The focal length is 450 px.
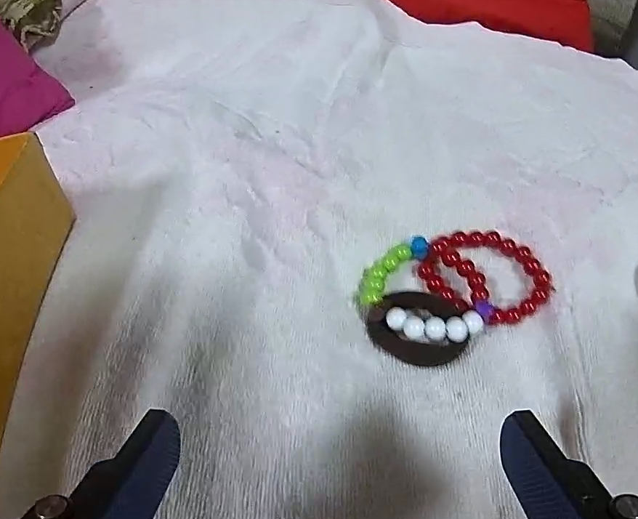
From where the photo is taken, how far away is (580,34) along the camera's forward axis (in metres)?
0.614

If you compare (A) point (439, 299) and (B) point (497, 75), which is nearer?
(A) point (439, 299)

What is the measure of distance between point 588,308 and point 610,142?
0.204 meters

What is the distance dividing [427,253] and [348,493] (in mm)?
127

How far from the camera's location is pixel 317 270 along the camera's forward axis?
21.7cm

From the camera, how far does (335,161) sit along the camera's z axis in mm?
272

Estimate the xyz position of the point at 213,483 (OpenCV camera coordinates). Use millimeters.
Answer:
(-39, 79, 142)

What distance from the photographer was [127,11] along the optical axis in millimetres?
422

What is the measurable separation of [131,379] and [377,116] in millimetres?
245

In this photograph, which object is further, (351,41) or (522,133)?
(351,41)

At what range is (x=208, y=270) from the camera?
20.9 centimetres

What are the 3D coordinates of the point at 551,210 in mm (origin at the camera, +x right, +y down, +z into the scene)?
(139, -32, 241)

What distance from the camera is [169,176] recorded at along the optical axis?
25.9 cm

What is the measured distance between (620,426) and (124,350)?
0.221 metres

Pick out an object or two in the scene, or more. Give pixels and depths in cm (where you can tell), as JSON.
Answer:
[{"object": "white blanket", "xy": [265, 145], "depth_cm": 28.0}, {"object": "red bead bracelet", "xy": [509, 272]}, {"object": "dark oval bangle", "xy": [421, 356]}]

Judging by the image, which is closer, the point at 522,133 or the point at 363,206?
the point at 363,206

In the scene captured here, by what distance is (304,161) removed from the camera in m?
0.270

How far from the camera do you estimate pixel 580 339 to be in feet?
0.608
